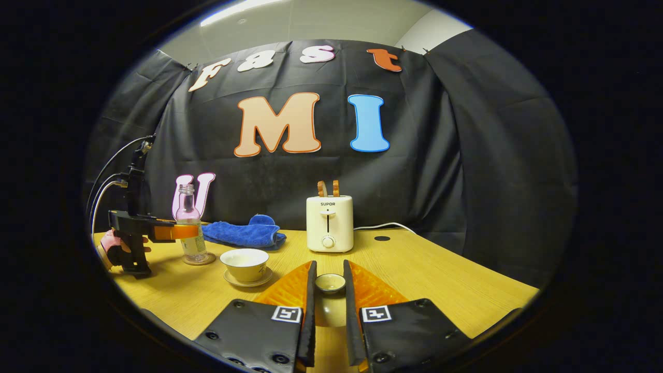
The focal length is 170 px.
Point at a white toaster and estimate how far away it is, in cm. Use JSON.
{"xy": [330, 224], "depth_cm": 43.1}
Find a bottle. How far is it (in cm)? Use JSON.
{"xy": [192, 215], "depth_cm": 27.6}
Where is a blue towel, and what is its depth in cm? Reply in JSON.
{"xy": [256, 234], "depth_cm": 46.1}
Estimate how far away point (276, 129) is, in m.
0.661
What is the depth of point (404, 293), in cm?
20.2
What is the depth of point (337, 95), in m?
0.667
